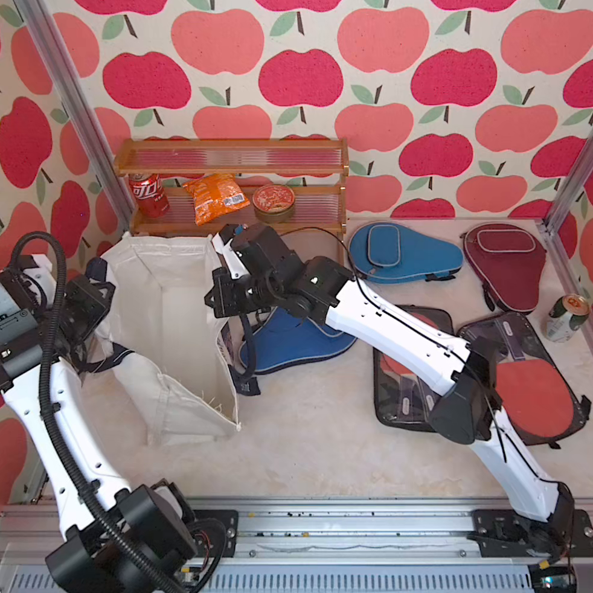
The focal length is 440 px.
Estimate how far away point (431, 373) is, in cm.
54.2
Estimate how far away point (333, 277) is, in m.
0.592
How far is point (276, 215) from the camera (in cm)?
99.6
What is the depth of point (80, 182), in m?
1.015
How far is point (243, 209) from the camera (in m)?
1.028
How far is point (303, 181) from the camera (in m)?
1.184
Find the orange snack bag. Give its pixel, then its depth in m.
(215, 195), 1.006 m
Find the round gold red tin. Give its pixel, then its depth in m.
(272, 204), 1.003 m
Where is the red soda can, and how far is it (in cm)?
(148, 191), 95.7 cm
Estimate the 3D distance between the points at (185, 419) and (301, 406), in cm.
25.1
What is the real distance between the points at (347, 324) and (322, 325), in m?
0.041
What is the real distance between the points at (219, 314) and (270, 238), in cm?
15.9
